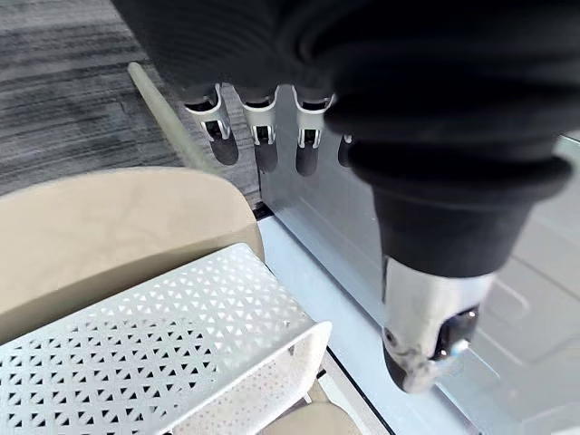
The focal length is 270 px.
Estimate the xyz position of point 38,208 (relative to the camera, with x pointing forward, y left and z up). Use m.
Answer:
(0.183, 0.174, 0.012)

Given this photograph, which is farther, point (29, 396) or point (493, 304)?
point (493, 304)

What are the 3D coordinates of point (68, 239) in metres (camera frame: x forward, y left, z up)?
(0.205, 0.172, -0.010)

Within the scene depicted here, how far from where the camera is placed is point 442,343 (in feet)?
0.245

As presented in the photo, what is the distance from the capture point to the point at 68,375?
184mm

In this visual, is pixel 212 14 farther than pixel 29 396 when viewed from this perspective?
No

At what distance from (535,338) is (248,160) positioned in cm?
68.9

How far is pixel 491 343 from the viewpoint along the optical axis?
13.80 inches

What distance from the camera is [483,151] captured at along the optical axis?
1.87 inches

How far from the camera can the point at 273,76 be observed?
0.210ft

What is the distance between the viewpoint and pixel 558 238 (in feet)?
0.787

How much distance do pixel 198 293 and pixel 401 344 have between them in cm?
18.9

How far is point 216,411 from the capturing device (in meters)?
0.382

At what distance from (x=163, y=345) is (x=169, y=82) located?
0.620ft

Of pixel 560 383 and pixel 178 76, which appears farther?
pixel 560 383

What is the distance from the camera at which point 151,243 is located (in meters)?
0.244

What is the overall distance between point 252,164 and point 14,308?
0.629 m
